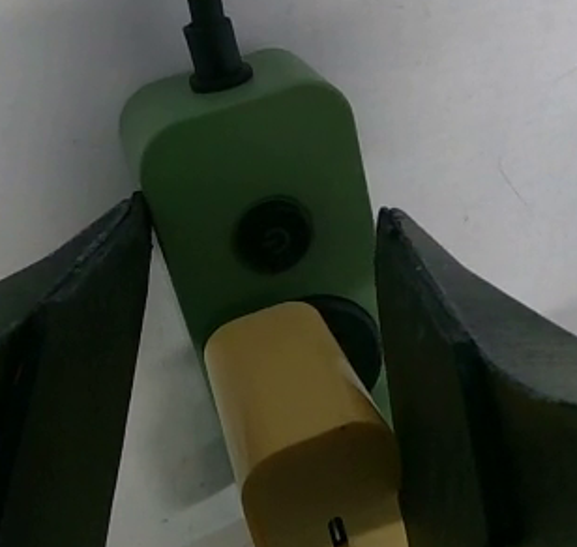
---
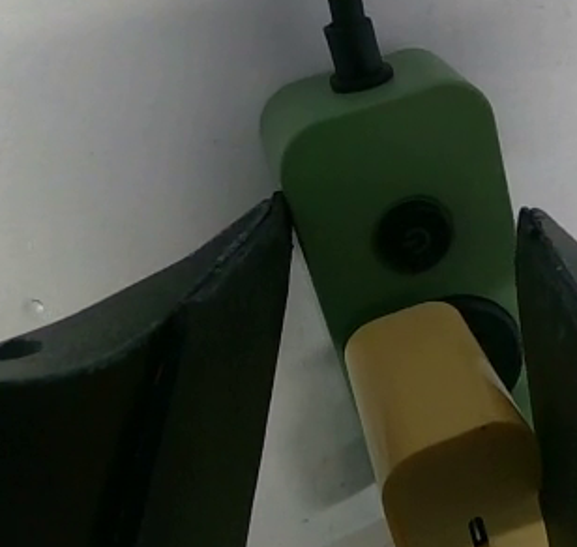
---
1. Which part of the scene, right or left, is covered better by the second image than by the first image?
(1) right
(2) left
2
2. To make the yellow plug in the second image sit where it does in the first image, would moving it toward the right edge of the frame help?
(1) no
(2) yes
1
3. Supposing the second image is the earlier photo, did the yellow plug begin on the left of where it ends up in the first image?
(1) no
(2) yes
1
